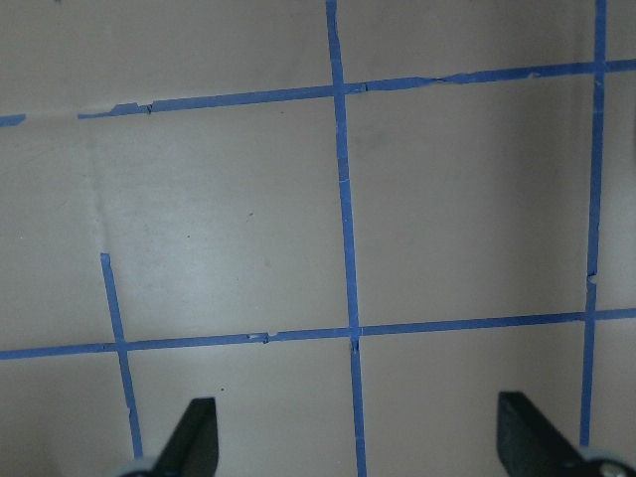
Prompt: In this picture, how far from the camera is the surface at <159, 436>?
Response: Roughly 20.1 inches.

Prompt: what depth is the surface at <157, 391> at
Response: 19.6 inches.

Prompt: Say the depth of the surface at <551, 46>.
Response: That's 16.4 inches.

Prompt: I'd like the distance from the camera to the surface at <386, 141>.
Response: Roughly 17.3 inches.

